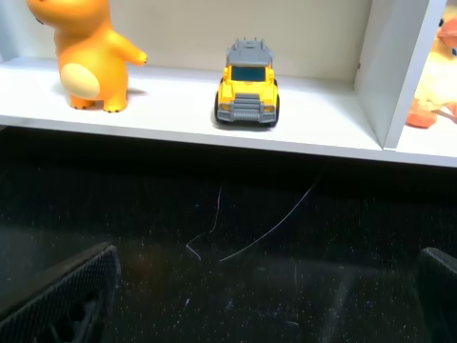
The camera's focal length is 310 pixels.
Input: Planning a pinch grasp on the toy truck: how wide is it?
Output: 2.1 in
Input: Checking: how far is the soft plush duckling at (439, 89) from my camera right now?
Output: 13.1 in
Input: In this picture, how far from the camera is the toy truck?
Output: 11.3 in
